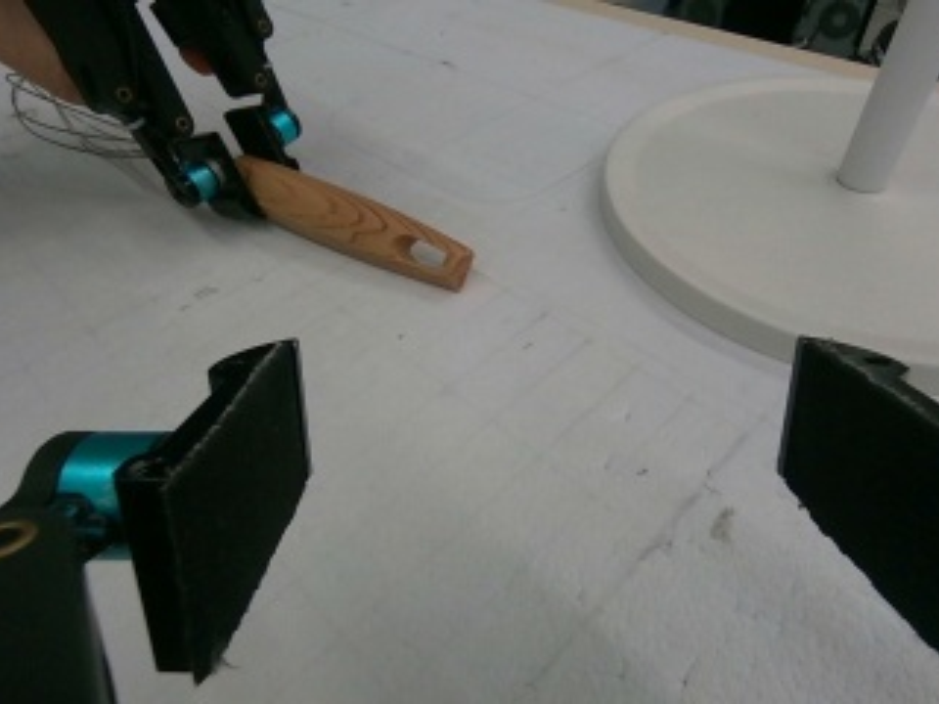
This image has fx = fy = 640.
(1) To pick up the wooden handle at <321, 212>, how wide is it across, in mm? Answer in a sentence.
Solution: A grasp on the wooden handle at <321, 212> requires a jaw opening of about 23 mm.
